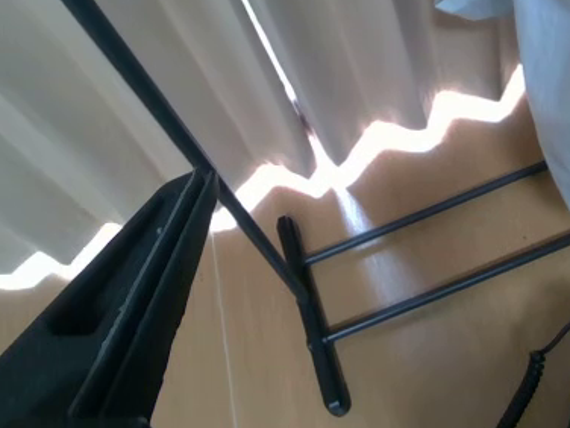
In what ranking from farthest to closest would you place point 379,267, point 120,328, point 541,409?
point 379,267 > point 541,409 > point 120,328

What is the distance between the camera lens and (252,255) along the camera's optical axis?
40.95 inches

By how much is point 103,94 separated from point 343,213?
490 mm

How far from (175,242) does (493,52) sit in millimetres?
919

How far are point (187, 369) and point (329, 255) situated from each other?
341 millimetres

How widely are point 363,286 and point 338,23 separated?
18.56 inches

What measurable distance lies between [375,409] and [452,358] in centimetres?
15.2

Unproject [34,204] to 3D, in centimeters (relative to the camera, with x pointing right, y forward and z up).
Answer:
(-45.0, 95.8, 1.9)

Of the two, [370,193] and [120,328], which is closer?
[120,328]

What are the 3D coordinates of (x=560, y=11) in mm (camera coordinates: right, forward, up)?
(290, 477, 216)

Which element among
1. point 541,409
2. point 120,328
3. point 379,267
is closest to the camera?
point 120,328

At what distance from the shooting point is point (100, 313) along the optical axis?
143 mm

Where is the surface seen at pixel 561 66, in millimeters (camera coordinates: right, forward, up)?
(309, 507, 166)

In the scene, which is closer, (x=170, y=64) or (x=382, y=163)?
(x=170, y=64)

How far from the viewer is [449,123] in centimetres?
103.4

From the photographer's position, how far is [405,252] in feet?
3.018

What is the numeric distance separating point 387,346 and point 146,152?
1.913 ft

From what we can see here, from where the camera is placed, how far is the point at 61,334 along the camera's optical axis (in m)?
0.133

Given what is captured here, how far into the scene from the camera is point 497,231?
871 mm

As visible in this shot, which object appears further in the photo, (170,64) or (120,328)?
(170,64)

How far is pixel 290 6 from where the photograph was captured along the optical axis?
746 mm

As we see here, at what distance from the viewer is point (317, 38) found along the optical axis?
0.813 m

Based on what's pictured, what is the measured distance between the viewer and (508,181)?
2.984 feet
